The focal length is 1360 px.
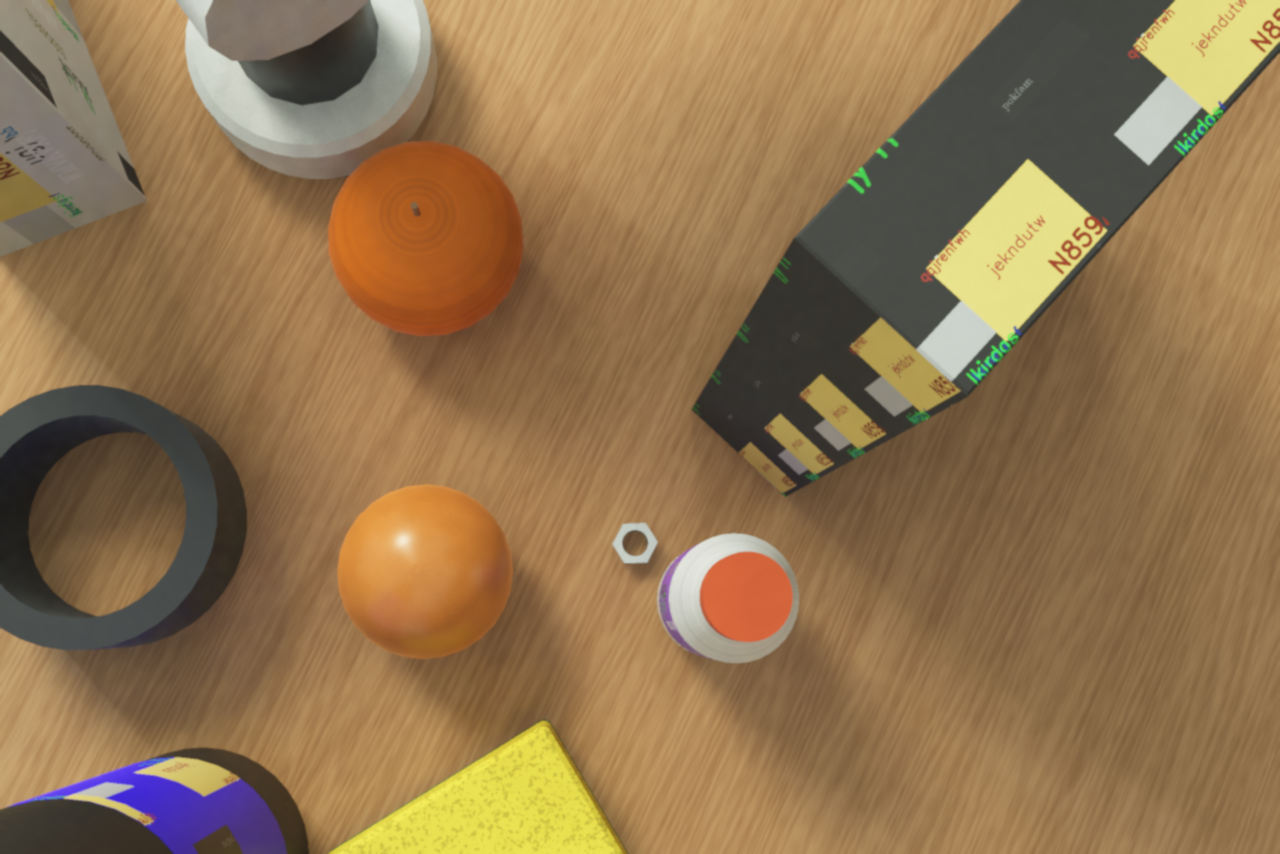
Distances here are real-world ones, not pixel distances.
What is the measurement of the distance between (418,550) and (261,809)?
11.0 cm

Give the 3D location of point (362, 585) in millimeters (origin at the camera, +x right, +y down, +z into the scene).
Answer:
(-102, 58, 498)

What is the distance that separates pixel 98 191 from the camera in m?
0.545

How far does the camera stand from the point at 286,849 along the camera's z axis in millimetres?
503

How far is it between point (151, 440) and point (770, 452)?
25.4 centimetres

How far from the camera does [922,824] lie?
1.819ft

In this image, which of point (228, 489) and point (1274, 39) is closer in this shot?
point (1274, 39)

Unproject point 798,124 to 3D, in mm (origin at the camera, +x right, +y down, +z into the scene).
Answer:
(69, -132, 593)

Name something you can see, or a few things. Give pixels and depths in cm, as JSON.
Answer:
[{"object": "bottle", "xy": [729, 599], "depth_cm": 45.2}]

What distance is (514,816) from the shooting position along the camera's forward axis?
0.508 m

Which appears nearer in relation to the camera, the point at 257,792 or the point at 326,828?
the point at 257,792

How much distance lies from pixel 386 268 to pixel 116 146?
0.454 ft

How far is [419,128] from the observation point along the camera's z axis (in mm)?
584

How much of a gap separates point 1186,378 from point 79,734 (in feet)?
1.585

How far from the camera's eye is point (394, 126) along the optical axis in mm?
554

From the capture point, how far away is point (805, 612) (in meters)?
0.564

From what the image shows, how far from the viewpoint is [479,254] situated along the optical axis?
20.23 inches
